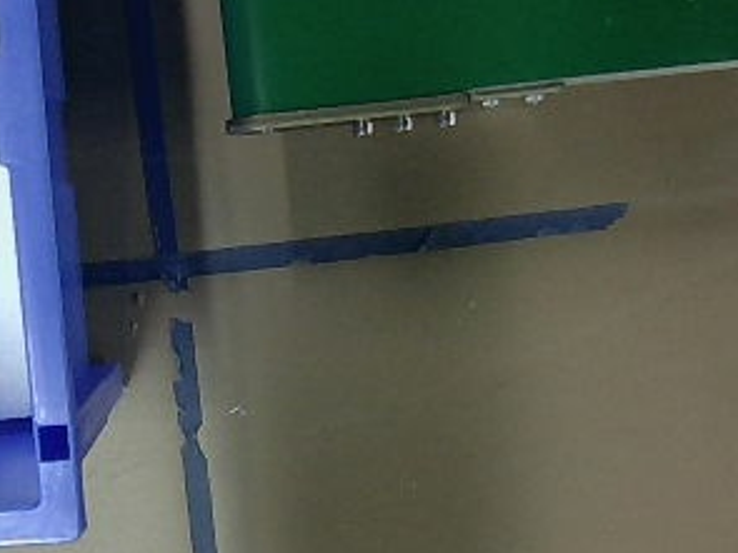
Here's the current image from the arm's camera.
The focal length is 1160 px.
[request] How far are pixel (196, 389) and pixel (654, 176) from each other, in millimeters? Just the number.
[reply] 201
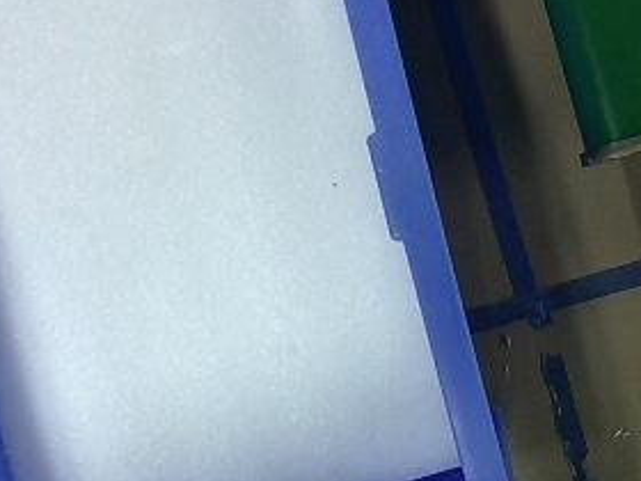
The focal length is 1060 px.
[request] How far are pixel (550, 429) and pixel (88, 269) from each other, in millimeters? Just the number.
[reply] 191
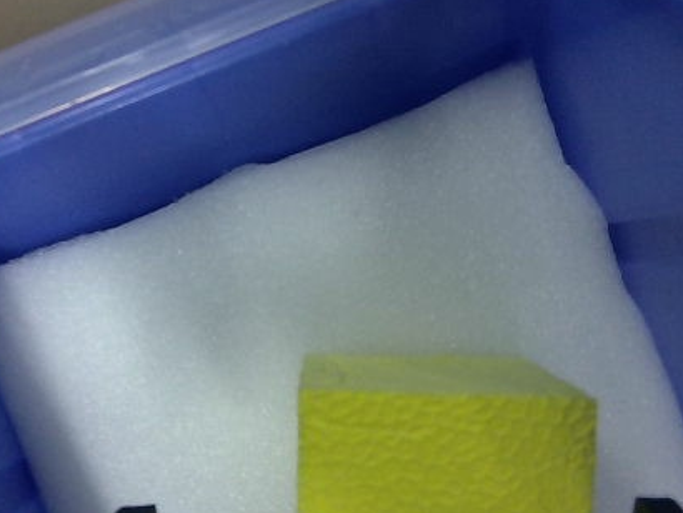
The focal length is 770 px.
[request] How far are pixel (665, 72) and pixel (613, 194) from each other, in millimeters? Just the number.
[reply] 51
